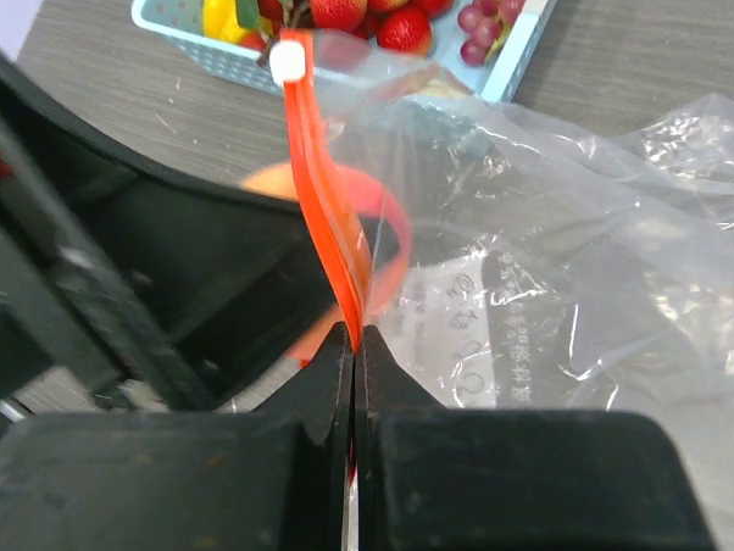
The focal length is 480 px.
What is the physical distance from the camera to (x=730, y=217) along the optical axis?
0.288 meters

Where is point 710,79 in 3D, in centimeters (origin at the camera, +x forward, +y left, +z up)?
(30.2, -21.7, 12.4)

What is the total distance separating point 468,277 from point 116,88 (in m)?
0.397

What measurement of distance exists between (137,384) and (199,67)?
1.299 ft

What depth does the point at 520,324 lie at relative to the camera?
1.062ft

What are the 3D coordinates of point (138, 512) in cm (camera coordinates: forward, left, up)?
(3.1, 1.5, -1.5)

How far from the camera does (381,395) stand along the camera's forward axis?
0.090 m

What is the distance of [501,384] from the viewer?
317mm

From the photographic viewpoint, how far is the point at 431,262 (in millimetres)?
343

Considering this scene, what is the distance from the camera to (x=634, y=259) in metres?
0.304

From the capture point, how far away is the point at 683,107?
0.303 m

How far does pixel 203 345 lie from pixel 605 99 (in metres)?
0.313

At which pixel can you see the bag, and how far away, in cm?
(551,248), 32.3 cm

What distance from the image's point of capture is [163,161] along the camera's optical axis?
43.5 cm

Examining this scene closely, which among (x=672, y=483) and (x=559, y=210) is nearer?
(x=672, y=483)

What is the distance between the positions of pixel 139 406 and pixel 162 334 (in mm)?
30

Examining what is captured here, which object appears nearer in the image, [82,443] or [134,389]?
[82,443]
